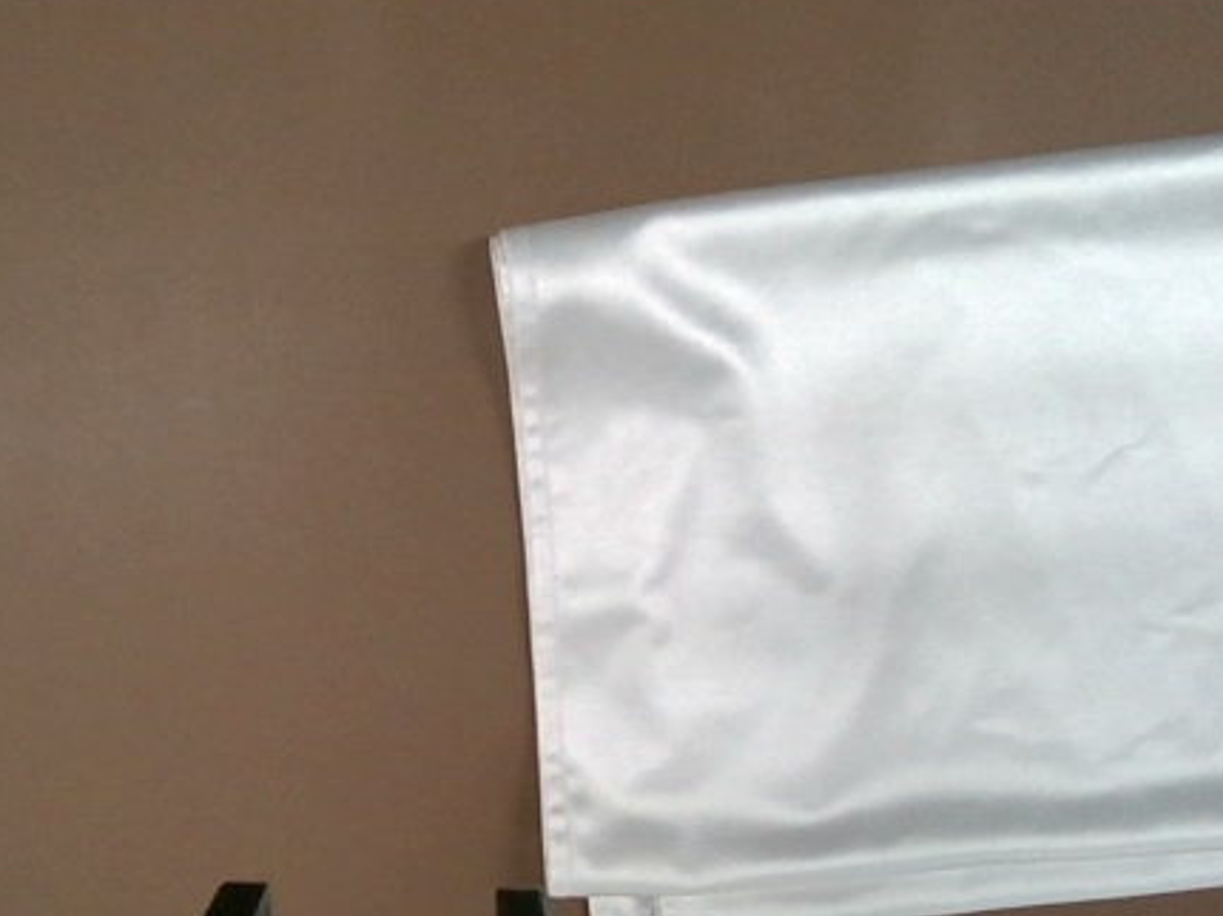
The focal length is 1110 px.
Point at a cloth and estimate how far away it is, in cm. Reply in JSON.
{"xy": [937, 482], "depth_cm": 51.7}
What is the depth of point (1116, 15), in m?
0.495
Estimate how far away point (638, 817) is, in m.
0.532
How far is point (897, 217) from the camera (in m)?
0.496
